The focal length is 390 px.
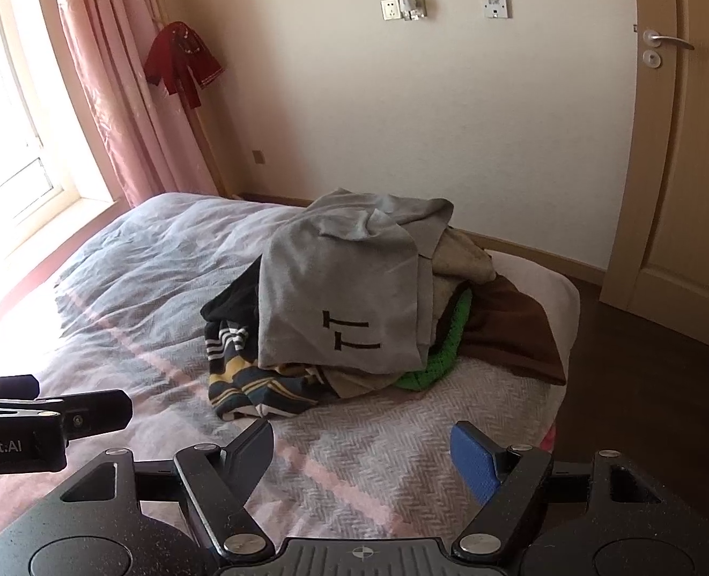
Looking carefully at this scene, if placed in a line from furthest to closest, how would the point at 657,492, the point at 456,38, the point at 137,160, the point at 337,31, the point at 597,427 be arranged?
1. the point at 137,160
2. the point at 337,31
3. the point at 456,38
4. the point at 597,427
5. the point at 657,492

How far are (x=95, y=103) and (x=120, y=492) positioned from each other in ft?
6.63

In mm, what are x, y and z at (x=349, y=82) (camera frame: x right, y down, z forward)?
(-21, -855, 1516)

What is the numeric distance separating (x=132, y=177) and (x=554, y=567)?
6.656ft

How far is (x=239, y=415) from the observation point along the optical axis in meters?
0.53

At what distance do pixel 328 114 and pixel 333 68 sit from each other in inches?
8.97

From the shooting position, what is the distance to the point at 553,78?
1.06m

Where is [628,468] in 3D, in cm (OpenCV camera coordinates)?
(6.4, 4.0, 7.0)

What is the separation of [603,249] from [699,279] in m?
0.40

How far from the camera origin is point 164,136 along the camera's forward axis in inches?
66.51

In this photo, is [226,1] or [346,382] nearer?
[346,382]

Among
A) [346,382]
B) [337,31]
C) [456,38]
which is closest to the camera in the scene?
[346,382]

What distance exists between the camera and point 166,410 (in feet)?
1.85

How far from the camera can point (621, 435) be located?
911 millimetres

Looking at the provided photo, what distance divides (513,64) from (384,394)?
3.882 feet

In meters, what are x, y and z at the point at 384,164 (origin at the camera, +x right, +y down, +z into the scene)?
(0.130, -0.547, 1.721)

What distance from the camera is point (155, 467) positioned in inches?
3.17

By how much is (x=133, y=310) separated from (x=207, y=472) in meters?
0.85

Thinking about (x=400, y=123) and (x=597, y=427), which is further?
(x=400, y=123)

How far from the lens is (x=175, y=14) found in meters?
1.56

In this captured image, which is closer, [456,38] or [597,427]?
[597,427]

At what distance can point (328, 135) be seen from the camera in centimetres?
177.1

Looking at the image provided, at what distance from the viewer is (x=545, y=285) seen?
0.64 metres
